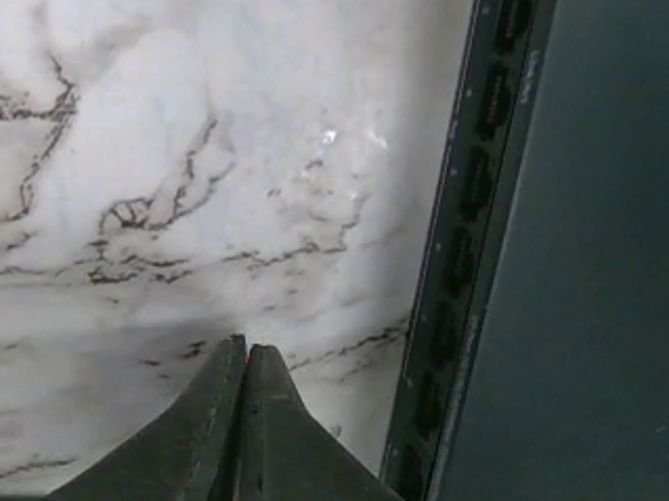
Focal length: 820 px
Report the point-to-point distance between the point at <139, 235> and the point at <519, 405>.
A: 0.074m B: 0.014m C: 0.024m D: 0.042m

A

Depth of the point at <269, 244> from the viewer?
A: 0.150m B: 0.274m C: 0.082m D: 0.501m

A

I want to know how far the point at <636, 409> is from the point at <500, 369>.
A: 0.127m B: 0.065m C: 0.034m D: 0.249m

C

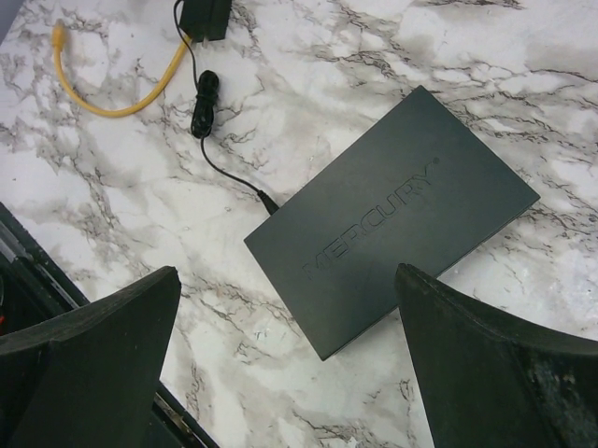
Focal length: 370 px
Report the point-to-point distance between the point at <226, 75> and the point at <42, 186>.
A: 0.125m B: 0.032m C: 0.064m D: 0.245m

D

Depth of the point at <348, 170> from the viewer?
A: 0.055m B: 0.241m C: 0.116m D: 0.502m

B

I want to know how far the point at <579, 269> is from the point at <476, 42>.
A: 0.161m B: 0.255m

A

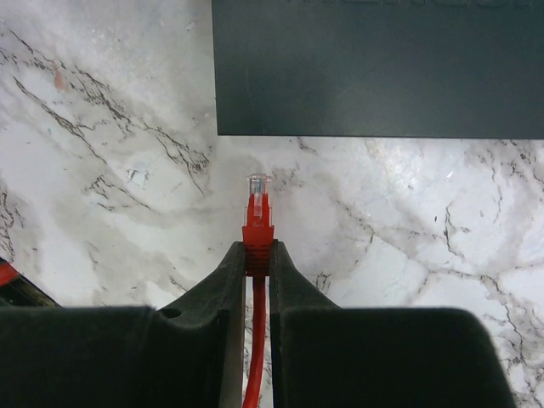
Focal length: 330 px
Report the point-to-point distance between the point at <291, 119> and the point at <378, 74>.
A: 0.062m B: 0.011m C: 0.019m D: 0.034m

D

Depth of the point at <291, 119> from the viewer?
A: 0.177m B: 0.123m C: 0.059m D: 0.085m

B

I want to know how far the point at <313, 25> is from the point at <362, 177>.
A: 0.147m B: 0.035m C: 0.072m

C

